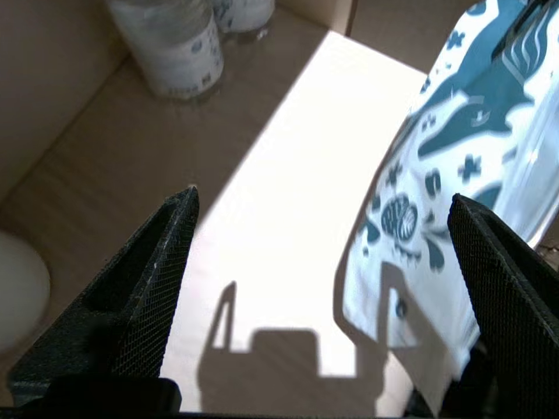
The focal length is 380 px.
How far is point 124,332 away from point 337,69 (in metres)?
0.337

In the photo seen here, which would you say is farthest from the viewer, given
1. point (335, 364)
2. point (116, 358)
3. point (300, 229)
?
point (300, 229)

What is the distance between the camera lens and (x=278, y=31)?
1.223 ft

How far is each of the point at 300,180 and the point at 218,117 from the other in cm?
9.6

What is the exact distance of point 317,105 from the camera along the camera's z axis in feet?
1.134

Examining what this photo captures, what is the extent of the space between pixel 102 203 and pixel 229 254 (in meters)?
0.114

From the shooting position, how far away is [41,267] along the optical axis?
0.938 feet

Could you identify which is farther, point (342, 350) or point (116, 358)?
point (342, 350)

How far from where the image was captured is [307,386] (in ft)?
0.888

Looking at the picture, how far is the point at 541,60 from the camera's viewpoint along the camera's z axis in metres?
0.163

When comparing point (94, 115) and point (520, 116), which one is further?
point (94, 115)

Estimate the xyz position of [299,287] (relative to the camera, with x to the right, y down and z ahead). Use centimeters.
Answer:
(1.6, 6.0, 29.3)

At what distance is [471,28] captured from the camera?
0.220 metres

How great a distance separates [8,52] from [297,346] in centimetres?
28.5

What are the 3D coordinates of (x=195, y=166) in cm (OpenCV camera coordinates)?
(-7.1, -3.7, 32.7)

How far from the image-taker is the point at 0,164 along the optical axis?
0.296 meters

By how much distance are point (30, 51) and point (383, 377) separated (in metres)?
0.344

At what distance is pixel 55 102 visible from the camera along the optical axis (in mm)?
315

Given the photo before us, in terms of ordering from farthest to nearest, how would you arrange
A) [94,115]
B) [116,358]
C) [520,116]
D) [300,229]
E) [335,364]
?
[94,115]
[300,229]
[335,364]
[520,116]
[116,358]

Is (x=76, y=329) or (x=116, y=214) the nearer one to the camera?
(x=76, y=329)

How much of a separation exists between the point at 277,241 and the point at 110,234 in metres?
0.134

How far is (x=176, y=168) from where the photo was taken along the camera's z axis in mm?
327

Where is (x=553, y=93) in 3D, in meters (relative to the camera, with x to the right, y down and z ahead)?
(0.117, -0.049, 0.156)
